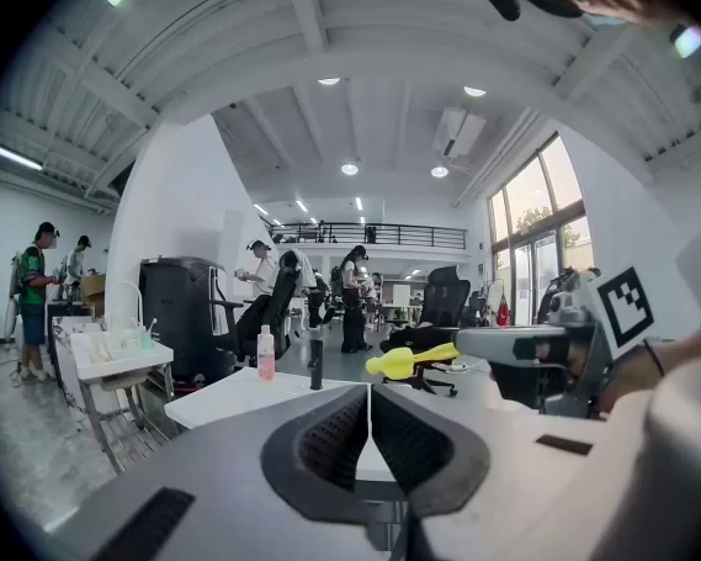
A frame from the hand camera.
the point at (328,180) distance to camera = 5.915m.
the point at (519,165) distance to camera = 3.005m.
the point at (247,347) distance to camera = 1.223m.
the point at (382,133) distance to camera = 4.262m.
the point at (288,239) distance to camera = 6.869m.
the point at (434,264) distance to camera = 6.162m.
